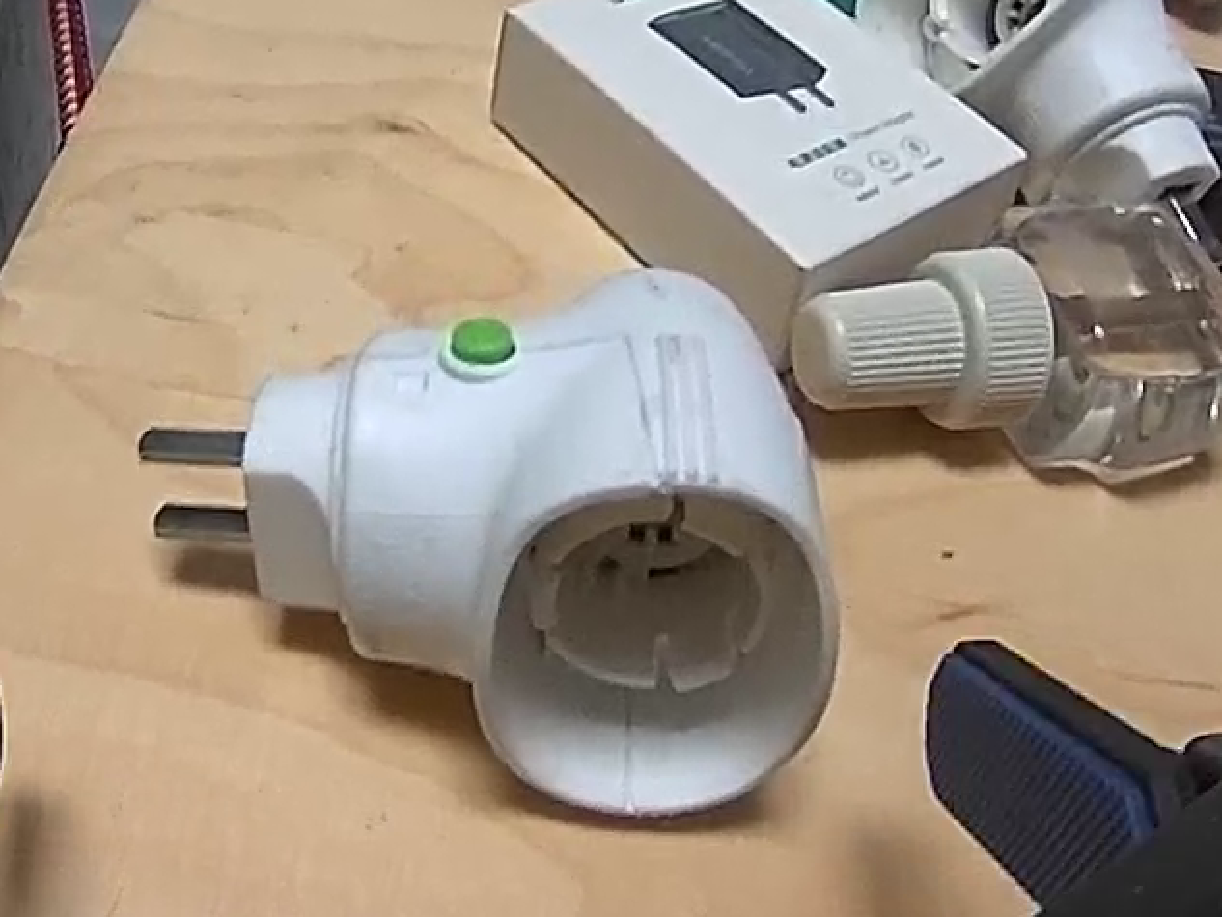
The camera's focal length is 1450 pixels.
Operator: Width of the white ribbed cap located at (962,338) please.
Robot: 2.2 cm.
